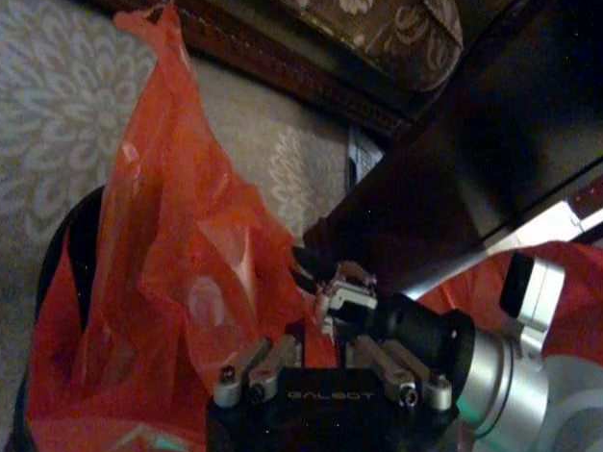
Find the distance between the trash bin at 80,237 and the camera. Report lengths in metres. Estimated at 0.271 metres.
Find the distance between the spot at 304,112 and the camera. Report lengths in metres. Estimated at 1.089 metres.
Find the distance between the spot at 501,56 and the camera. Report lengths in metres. Estimated at 0.526 metres.
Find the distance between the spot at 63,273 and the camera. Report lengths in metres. Estimated at 0.229 metres.
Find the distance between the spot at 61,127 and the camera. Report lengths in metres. Estimated at 0.552 metres.
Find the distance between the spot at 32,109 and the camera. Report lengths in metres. Estimated at 0.533 metres.
